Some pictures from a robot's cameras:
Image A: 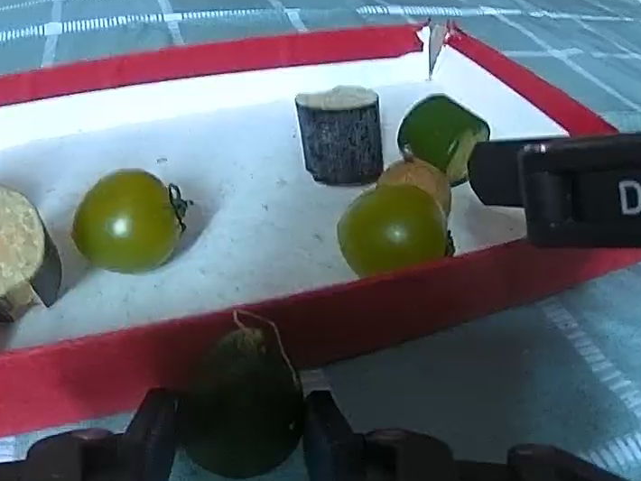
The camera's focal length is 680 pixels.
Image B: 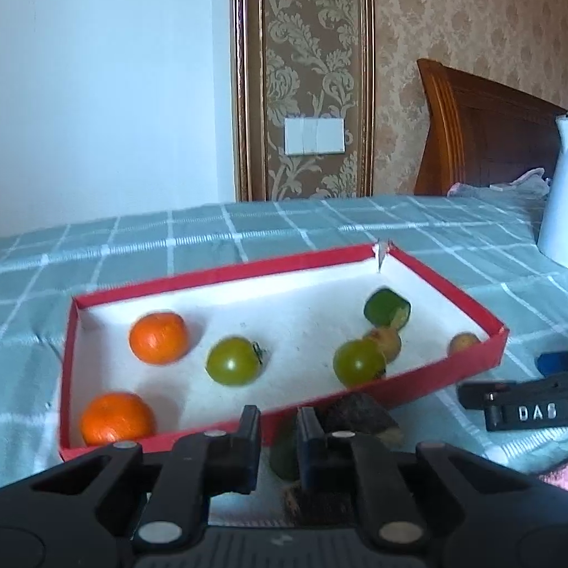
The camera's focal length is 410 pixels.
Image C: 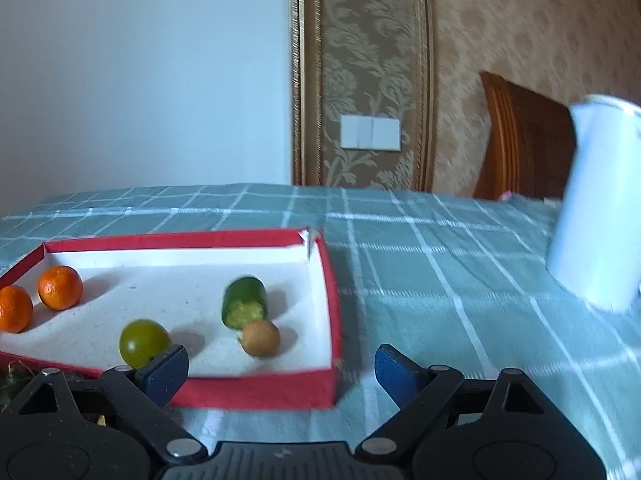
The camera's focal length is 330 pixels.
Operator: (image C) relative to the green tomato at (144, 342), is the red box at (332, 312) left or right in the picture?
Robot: right
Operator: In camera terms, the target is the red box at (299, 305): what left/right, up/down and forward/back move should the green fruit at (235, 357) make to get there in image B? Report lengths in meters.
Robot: right 0.047 metres, then up 0.036 metres, then forward 0.113 metres
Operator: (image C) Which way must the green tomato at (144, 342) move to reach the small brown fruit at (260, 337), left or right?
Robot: right
